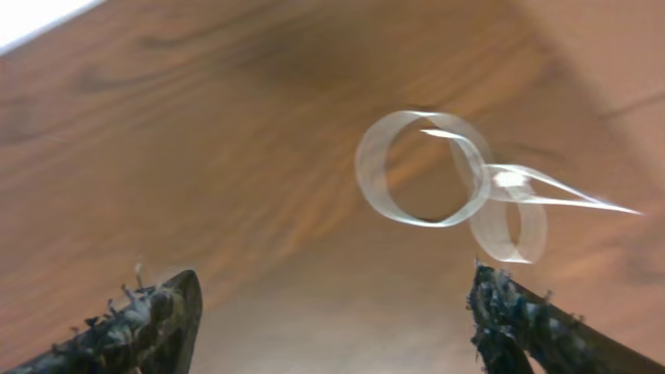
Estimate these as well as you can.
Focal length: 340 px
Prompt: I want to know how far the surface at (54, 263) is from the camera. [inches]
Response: 13.1 in

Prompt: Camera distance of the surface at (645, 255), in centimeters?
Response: 34.3 cm

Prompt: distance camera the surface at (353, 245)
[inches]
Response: 13.4 in

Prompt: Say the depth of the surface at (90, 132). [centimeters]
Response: 35.3 cm

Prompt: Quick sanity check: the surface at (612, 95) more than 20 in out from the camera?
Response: No

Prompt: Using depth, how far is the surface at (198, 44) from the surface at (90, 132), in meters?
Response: 0.148 m

